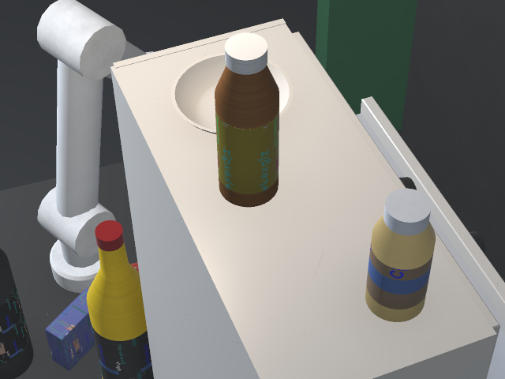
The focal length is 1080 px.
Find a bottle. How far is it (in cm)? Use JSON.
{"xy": [118, 309], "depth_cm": 121.4}
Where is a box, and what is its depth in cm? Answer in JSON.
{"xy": [71, 333], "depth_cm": 135.8}
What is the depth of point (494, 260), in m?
1.58
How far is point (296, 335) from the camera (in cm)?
75.7
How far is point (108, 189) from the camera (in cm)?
161.5
